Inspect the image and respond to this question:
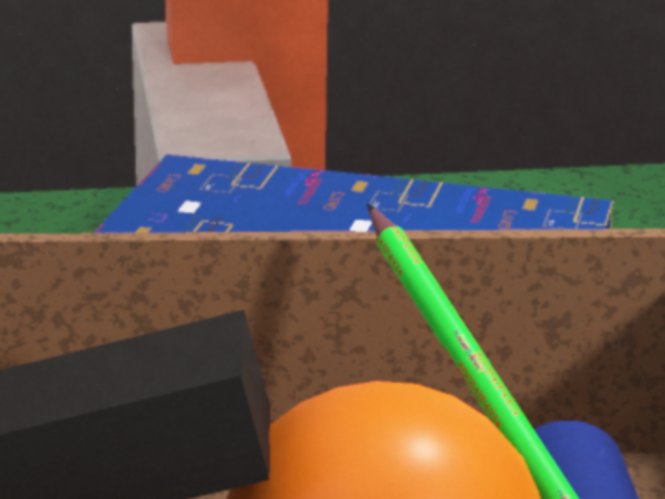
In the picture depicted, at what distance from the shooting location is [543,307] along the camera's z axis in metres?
0.553

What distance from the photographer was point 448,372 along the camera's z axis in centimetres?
55.9

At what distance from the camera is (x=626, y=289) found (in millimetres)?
552

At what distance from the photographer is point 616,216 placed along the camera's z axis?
2.473 feet
